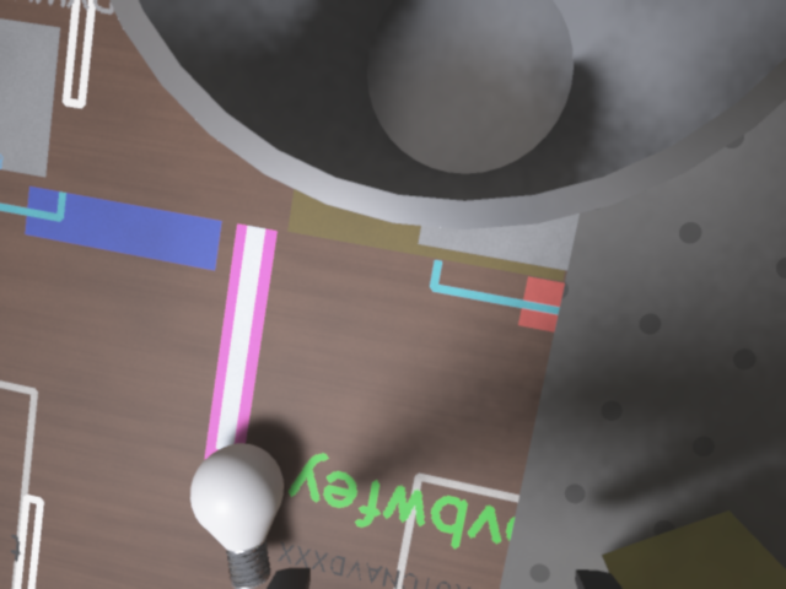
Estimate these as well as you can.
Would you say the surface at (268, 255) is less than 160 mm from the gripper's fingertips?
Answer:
yes
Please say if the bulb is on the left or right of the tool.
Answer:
left
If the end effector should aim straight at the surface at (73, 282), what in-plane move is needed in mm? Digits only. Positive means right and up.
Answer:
(-114, +65)
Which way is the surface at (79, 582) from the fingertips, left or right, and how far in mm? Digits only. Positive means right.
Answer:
-117
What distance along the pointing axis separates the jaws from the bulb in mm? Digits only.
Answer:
11
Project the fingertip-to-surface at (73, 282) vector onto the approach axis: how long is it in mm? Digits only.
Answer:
49
